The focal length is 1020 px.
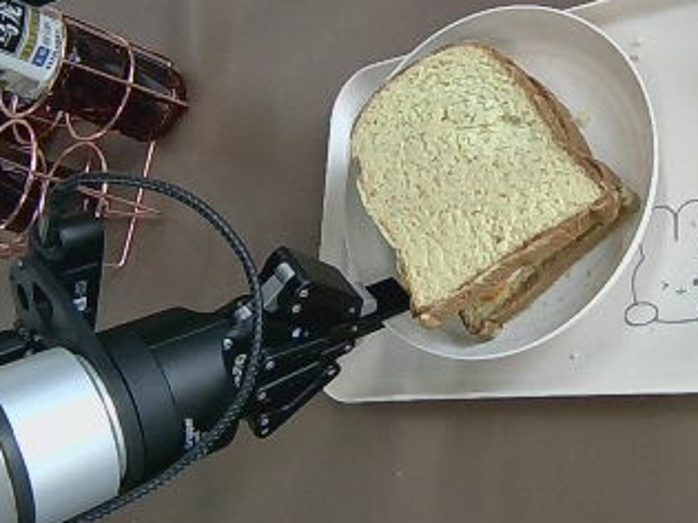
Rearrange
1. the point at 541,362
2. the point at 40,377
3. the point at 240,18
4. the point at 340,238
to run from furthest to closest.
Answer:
the point at 240,18 > the point at 340,238 > the point at 541,362 > the point at 40,377

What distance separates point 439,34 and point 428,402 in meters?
0.223

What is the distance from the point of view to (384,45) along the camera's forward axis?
2.260 feet

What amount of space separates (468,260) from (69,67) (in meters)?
0.375

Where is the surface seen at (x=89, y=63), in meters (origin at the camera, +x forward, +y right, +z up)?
(0.765, -0.186, 0.144)

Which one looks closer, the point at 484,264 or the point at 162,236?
the point at 484,264

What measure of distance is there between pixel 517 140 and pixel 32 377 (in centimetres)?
25.8

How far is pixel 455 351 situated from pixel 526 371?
0.043m

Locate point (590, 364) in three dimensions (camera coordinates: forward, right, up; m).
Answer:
(0.532, 0.127, -0.055)

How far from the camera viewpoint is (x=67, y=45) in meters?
0.752

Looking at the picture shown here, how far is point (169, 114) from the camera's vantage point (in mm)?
825

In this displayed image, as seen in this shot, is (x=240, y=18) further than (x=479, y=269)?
Yes

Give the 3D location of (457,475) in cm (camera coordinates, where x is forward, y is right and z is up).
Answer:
(58.1, 6.1, -12.0)

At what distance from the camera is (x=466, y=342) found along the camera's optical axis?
581mm

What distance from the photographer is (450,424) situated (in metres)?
0.590

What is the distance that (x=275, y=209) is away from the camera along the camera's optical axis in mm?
733

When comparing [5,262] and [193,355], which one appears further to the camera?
[5,262]

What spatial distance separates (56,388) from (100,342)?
0.095 feet

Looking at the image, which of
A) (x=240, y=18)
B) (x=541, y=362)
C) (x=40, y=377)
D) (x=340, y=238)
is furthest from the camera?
(x=240, y=18)

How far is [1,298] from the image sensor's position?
3.175 ft

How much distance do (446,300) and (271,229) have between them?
0.235 metres

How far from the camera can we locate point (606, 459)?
51.7 centimetres

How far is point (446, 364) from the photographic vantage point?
23.54 inches
